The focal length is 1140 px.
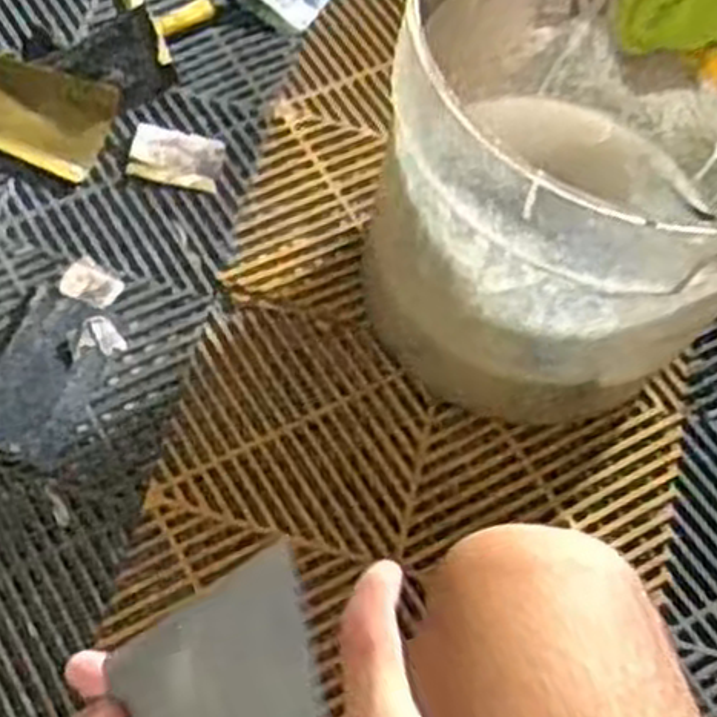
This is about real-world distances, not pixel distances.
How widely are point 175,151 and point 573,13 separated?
329mm

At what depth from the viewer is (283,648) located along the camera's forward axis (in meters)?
0.375

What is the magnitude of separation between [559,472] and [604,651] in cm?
38.6

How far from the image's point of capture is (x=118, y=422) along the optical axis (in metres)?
0.872

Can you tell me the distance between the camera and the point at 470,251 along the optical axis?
755 millimetres

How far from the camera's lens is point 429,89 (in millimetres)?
701

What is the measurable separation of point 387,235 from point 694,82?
0.836 feet

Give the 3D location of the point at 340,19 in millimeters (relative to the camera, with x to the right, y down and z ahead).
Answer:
(-21, -305, 1070)

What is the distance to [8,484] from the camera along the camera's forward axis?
824mm

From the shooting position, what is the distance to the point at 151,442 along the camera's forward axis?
2.844 feet

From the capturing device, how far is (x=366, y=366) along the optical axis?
0.930 metres

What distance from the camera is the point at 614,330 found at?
0.772 metres

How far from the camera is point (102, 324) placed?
0.889 m

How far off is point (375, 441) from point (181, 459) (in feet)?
0.501

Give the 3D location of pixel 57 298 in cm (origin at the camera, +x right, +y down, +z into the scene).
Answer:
(-23.9, -4.7, 88.6)

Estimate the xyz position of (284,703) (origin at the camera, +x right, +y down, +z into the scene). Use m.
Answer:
(-0.025, 0.115, 0.372)

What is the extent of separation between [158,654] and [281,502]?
0.457 meters
